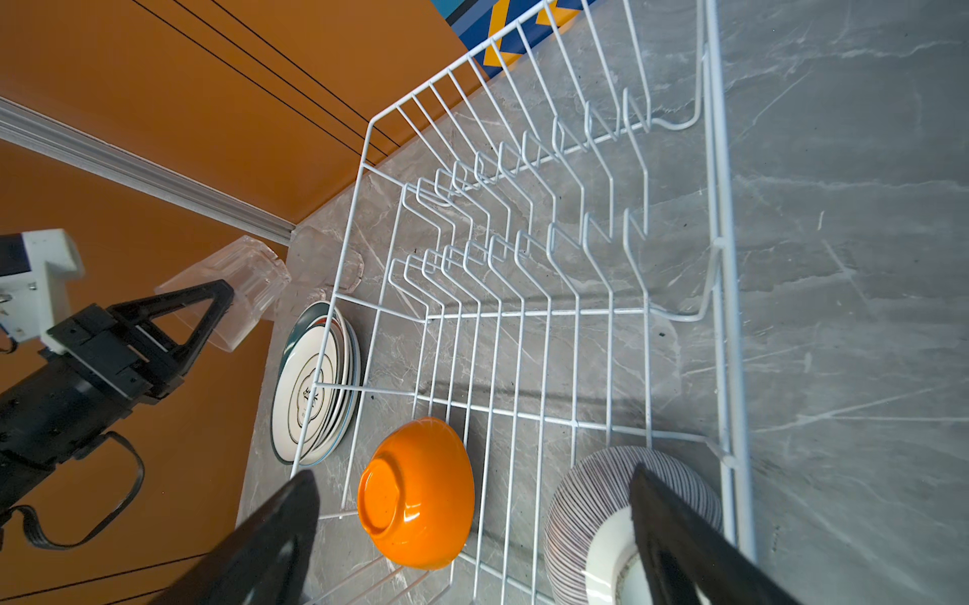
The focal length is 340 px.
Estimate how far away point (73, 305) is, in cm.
55.3
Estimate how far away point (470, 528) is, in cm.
27.9
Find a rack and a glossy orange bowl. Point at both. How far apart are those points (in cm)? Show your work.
Rack: pixel (520, 271), depth ≈ 34.8 cm
Glossy orange bowl: pixel (415, 494), depth ≈ 26.6 cm
Difference in the image plane ≈ 19.2 cm
Depth difference = 34.8 - 26.6 = 8.2 cm
Straight-line distance = sqrt(difference in the image plane^2 + depth difference^2) = sqrt(19.2^2 + 8.2^2) = 20.9 cm
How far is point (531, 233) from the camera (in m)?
0.352
